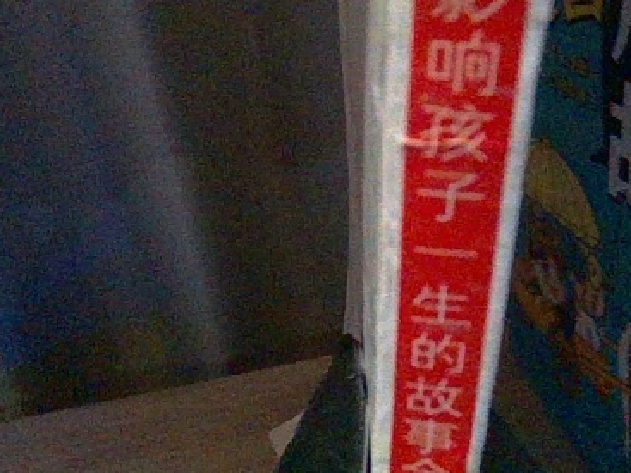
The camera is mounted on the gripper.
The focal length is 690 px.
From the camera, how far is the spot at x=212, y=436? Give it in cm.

The spot at x=212, y=436 sits about 33.0 cm away.

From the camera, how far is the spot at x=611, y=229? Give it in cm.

The spot at x=611, y=229 sits about 20.7 cm away.

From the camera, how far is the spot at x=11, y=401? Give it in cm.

The spot at x=11, y=401 sits about 44.6 cm away.

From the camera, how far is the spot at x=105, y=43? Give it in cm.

The spot at x=105, y=43 sits about 36.1 cm away.

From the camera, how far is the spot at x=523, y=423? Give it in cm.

The spot at x=523, y=423 sits about 29.1 cm away.

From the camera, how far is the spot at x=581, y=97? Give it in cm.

The spot at x=581, y=97 sits about 20.6 cm away.

